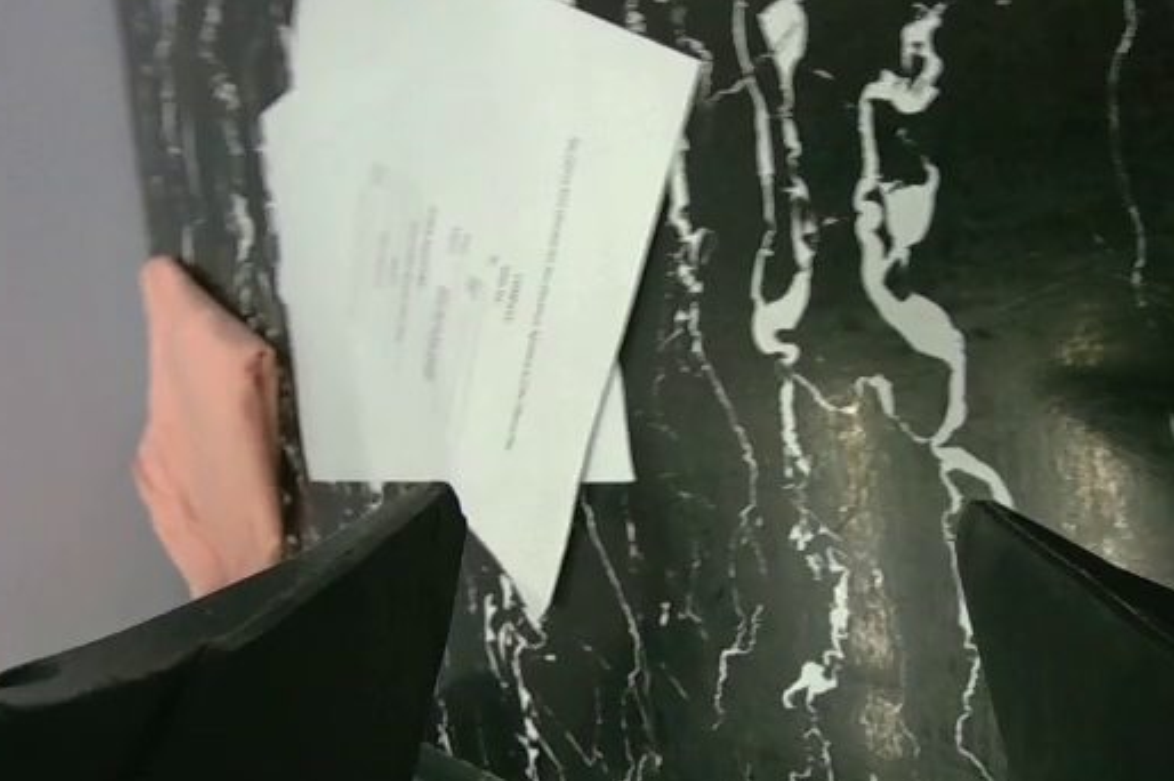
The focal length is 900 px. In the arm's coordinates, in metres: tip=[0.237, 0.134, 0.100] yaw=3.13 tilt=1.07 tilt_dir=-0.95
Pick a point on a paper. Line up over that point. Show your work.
Paper: at (515, 126)
Where the gripper would land: (974, 466)
Offset right in the picture ≈ -0.180 m
Offset up in the picture ≈ 0.107 m
Picture right, in the arm's axes = (cos(yaw), sin(yaw)) = (cos(3.13), sin(3.13)) = (-1.000, 0.012)
Picture up, in the arm's axes = (-sin(yaw), cos(yaw)) = (-0.012, -1.000)
Move = offset right × picture right + offset up × picture up = -0.180 × (-1.000, 0.012) + 0.107 × (-0.012, -1.000) = (0.179, -0.109) m
Target = tip + move = (0.237, 0.134) + (0.179, -0.109) = (0.416, 0.025) m
Length of the move = √(0.179² + (-0.109)²) = 0.210 m
Lined up already (within 0.02 m)? 0.210 ≥ 0.02, so no
